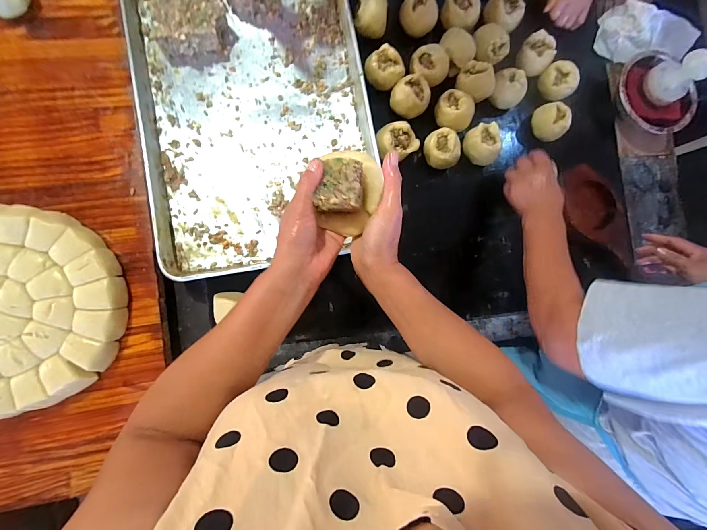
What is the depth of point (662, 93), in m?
0.694
